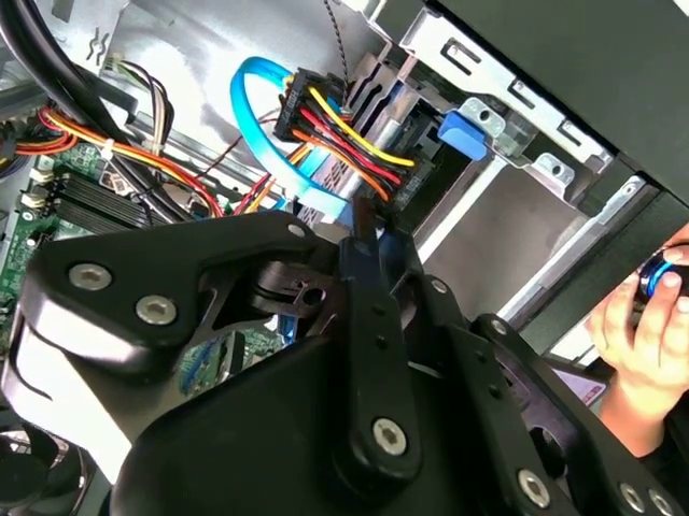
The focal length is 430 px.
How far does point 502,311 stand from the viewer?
6.92 inches

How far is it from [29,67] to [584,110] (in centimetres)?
19.3

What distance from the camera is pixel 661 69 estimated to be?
0.398 ft

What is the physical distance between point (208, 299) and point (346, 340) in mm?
34

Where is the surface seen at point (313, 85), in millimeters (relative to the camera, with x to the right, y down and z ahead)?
(-10, -55, 138)

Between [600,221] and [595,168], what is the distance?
0.069 ft

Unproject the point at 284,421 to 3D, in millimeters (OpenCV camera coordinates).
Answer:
(-9, 27, 68)

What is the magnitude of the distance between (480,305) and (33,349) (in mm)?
171

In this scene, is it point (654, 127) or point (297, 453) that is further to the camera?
point (654, 127)

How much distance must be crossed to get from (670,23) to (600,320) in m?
0.338

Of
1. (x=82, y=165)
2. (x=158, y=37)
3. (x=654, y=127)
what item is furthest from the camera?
(x=82, y=165)

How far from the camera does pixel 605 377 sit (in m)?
0.446

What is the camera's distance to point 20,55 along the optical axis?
5.99 inches

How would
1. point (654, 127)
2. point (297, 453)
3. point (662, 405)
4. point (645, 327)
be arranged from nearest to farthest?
point (297, 453)
point (654, 127)
point (645, 327)
point (662, 405)

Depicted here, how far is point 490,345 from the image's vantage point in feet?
0.327

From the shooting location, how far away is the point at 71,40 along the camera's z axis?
0.666ft

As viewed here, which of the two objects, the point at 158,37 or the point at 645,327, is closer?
the point at 158,37

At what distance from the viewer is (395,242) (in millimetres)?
138

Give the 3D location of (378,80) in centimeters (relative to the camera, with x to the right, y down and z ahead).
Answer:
(1.7, -8.6, 20.8)

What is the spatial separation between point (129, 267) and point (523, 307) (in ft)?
0.480

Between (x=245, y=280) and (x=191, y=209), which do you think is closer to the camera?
(x=245, y=280)

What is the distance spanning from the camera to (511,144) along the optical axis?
14.5 cm

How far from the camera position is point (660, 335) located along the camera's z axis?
1.162 ft
